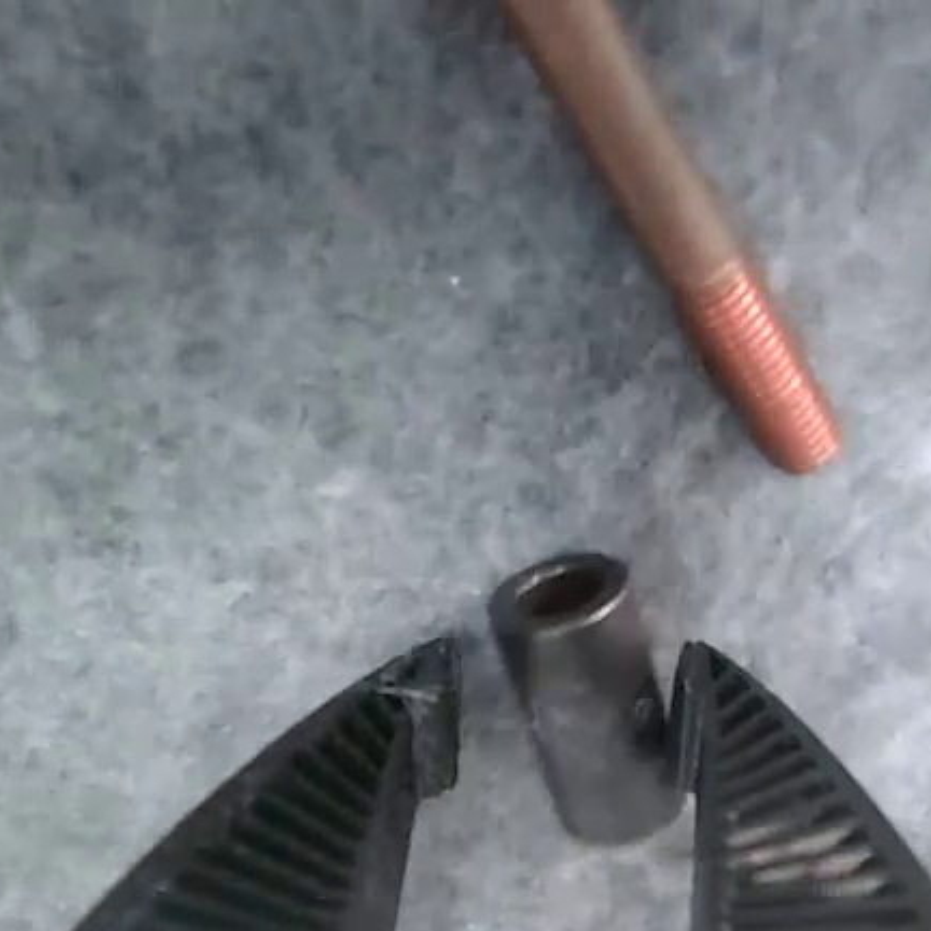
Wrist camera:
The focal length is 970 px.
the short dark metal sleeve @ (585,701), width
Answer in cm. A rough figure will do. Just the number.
2
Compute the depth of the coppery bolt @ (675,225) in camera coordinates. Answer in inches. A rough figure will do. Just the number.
4
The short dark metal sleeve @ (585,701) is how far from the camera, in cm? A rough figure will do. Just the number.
12
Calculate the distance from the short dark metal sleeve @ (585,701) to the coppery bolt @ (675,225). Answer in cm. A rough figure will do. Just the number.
6
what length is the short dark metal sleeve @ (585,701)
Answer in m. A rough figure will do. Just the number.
0.04
